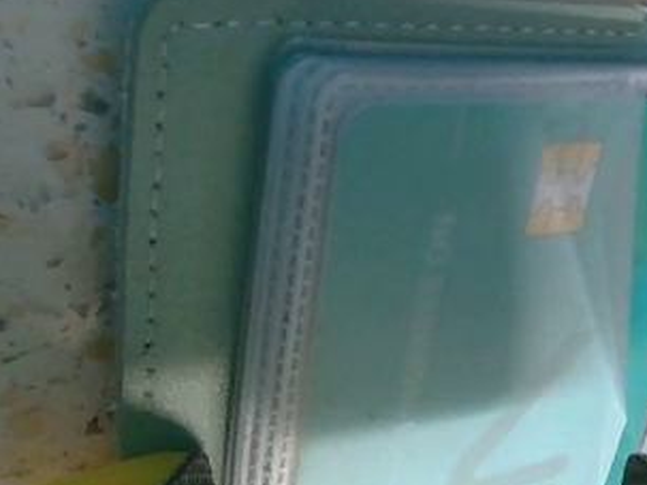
Say whether the teal credit card located at (x=470, y=321) is located less than 43 mm from the camera that shot this. Yes or no?
Answer: No.
the depth at point (x=603, y=84)? No need to be exact.
Answer: 86 mm.
So is point (x=60, y=163) further from the camera than 100 mm, would you say? Yes or no?
Answer: No.
Would you say point (x=257, y=404) lies more than 160 mm from where the camera is? Yes or no?
Answer: No.
What's the 3D distance point (x=257, y=404) to the teal credit card located at (x=470, y=321)? No need to be exact.
Answer: 25 mm.
